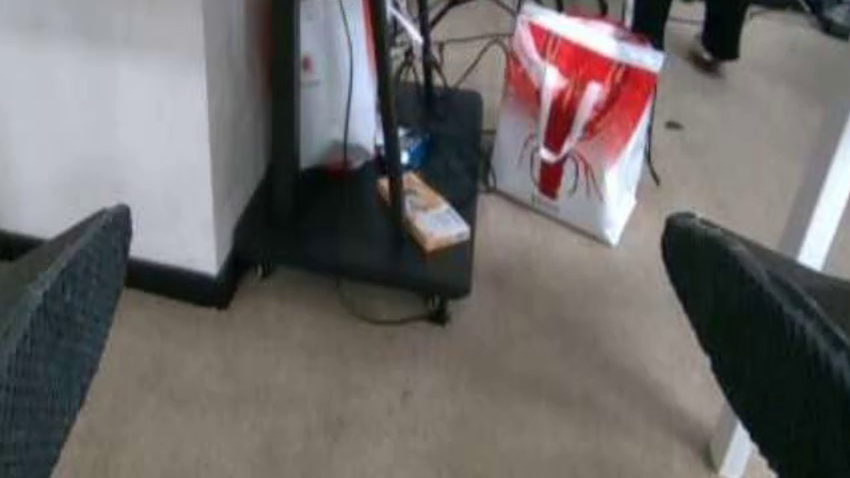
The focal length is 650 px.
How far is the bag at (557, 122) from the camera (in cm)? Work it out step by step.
Actual span ≈ 28.4 cm
Opposite edges: (499, 112), (644, 139)
Span in pixels = √((644 − 499)² + (139 − 112)²) = 147 px
Distance = focal length × actual span / span in pixels = 650 × 28.4 / 147 = 125.6 cm
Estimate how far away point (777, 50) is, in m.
2.261
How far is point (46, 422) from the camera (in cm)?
8.7
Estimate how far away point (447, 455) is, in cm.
91.6
